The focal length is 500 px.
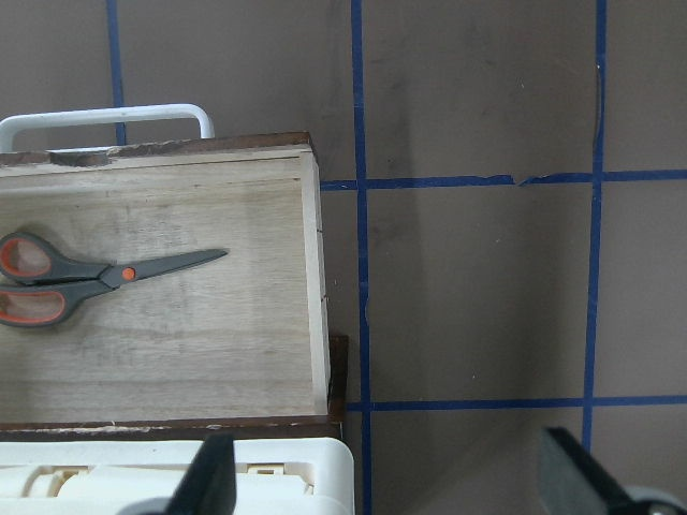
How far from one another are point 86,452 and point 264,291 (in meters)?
0.17

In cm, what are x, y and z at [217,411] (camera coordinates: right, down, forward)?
(-10.4, 12.4, 40.7)

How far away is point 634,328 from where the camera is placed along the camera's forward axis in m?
0.52

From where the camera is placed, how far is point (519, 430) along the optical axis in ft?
1.76

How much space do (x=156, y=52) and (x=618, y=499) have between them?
0.53 meters

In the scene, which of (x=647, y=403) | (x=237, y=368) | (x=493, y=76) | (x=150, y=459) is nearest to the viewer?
(x=150, y=459)

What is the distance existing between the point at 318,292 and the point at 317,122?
206 mm

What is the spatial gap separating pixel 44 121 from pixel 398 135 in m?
0.31

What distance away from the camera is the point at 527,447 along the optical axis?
1.765 ft

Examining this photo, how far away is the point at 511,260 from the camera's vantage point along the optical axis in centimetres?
51.2

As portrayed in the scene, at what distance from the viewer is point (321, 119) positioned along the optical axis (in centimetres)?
49.8

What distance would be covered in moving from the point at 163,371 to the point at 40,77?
0.33m

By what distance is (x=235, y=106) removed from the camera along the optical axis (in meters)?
0.50

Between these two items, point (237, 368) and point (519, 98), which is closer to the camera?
point (237, 368)

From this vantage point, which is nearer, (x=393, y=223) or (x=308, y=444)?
(x=308, y=444)

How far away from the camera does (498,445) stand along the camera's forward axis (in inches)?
21.20

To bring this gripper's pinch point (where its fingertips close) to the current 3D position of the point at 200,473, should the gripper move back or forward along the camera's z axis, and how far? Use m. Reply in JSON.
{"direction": "back", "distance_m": 0.040}

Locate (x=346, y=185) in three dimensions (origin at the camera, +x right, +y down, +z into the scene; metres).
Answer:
(0.001, -0.075, 0.506)

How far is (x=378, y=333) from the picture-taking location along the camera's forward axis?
1.725 feet

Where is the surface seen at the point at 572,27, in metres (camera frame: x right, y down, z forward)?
(0.220, -0.225, 0.480)

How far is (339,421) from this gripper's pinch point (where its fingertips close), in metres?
0.18

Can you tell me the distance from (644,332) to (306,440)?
39.5cm

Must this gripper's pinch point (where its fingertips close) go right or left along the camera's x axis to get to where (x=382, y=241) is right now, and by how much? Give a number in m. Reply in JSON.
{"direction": "right", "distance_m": 0.027}

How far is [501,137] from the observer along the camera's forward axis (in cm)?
49.6

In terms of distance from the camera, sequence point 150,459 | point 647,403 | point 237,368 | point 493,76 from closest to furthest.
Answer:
1. point 150,459
2. point 237,368
3. point 493,76
4. point 647,403

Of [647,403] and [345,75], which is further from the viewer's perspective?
[647,403]

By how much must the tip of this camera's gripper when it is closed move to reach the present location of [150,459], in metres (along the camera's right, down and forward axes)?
(-0.130, 0.065, 0.143)
